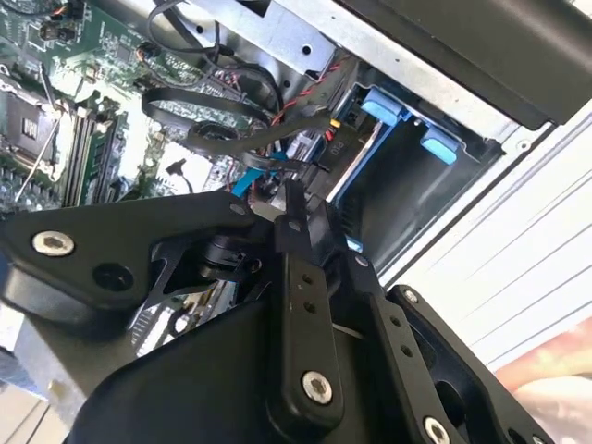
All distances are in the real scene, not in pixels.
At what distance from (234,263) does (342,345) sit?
4.5cm

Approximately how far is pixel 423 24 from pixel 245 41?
0.662ft

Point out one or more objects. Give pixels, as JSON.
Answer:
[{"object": "wire", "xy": [262, 161]}]

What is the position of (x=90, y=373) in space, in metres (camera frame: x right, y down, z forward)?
(-0.037, 0.028, 0.066)

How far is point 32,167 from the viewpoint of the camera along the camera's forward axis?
0.38m

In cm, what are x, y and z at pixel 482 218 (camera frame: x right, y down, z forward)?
(17.7, -0.1, 34.4)

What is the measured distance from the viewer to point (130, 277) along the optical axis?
7.5 cm

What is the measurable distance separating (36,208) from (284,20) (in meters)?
0.38

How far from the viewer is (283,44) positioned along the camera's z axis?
20.6cm

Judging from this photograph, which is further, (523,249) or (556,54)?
(523,249)

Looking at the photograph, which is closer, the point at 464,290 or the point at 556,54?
the point at 556,54

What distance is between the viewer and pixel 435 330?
0.351 ft

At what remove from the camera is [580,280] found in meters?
0.36

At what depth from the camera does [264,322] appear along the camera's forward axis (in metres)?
0.09

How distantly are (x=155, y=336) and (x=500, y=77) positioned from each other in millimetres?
470

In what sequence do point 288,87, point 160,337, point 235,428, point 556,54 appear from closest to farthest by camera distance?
point 235,428 → point 556,54 → point 288,87 → point 160,337

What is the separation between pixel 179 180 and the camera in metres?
0.36

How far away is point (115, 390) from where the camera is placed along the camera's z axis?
0.06 metres
